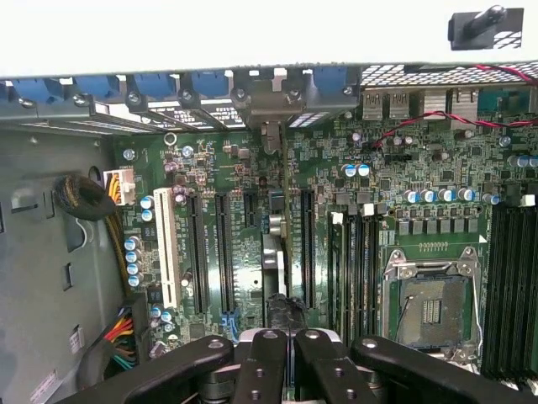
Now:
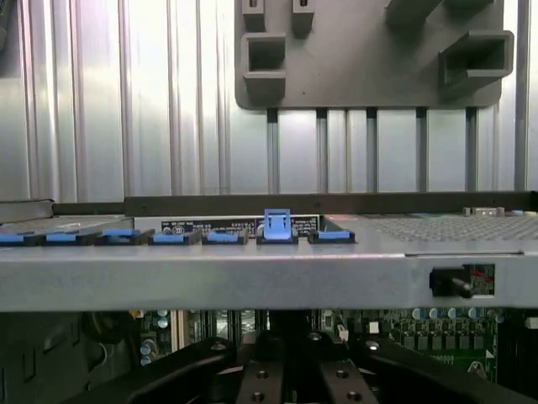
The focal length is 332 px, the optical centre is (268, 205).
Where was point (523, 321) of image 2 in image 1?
[519, 198]
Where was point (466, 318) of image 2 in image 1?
[461, 203]
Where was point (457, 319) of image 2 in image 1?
[452, 204]
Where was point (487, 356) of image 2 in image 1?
[481, 241]
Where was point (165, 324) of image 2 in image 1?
[149, 217]
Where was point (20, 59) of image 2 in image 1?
out of view
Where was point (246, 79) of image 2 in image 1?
out of view
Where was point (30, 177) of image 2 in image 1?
out of view
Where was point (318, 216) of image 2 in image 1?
hidden
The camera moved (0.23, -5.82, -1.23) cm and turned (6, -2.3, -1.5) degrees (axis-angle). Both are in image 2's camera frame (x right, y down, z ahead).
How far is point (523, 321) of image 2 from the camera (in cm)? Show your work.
Match in image 1: (519, 198)
Lens distortion: small
Without the rotation = (519, 198) rotated by (-6, 2.3, 1.5) degrees = (541, 240)
Shift in y = 240 - 321 = -81 px
Pixels from centre = 240 - 205 = 35 px
Depth = (focal length * move down - pixels from centre * move ahead) / shift = (332 * (-5.82) - 35 * (-1.23)) / (-81) = (-1932.24 - (-43.05)) / (-81) = -1889.19 / (-81) = 23.3 cm
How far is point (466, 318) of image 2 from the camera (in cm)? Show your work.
Match in image 1: (461, 203)
Lens distortion: small
Without the rotation = (461, 203) rotated by (-6, 2.3, 1.5) degrees = (480, 244)
Shift in y = 244 - 318 = -74 px
Pixels from centre = 244 - 205 = 39 px
Depth = (focal length * move down - pixels from centre * move ahead) / shift = (332 * (-5.82) - 39 * (-1.23)) / (-74) = (-1932.24 - (-47.97)) / (-74) = -1884.27 / (-74) = 25.5 cm
